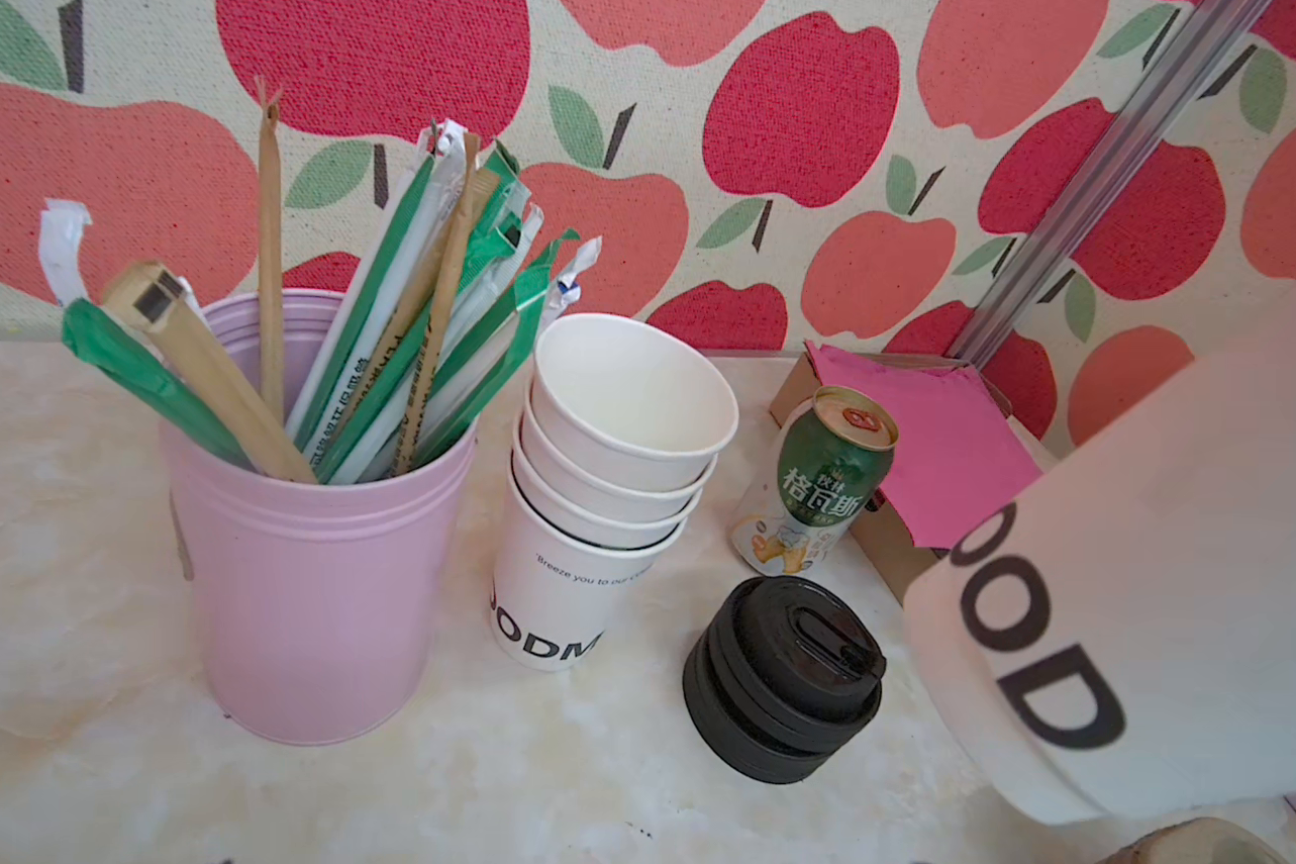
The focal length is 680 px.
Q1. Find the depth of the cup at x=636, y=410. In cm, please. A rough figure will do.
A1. 29 cm from the camera.

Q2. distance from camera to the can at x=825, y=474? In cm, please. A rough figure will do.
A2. About 40 cm.

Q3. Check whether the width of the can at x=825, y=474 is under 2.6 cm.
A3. No

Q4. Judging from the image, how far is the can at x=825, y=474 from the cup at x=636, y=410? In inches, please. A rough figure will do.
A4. Roughly 7 in in a straight line.

